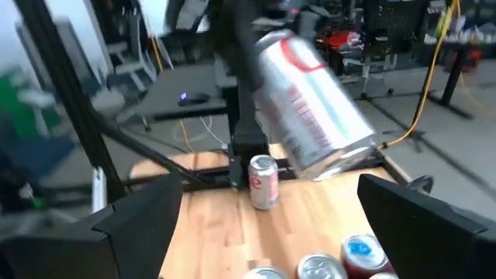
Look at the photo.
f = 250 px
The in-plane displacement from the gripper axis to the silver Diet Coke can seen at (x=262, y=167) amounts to 0.9 cm right and 19.5 cm down.
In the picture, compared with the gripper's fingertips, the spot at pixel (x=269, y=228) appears lower.
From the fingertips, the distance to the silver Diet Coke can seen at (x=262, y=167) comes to 44.3 cm.
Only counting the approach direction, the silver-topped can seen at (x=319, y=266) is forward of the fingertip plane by 13.1 cm.
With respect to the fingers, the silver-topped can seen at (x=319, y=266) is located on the right.
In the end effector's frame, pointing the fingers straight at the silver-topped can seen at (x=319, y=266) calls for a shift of 6.9 cm right and 19.1 cm down.
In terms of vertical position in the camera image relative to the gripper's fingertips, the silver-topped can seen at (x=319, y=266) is further down.
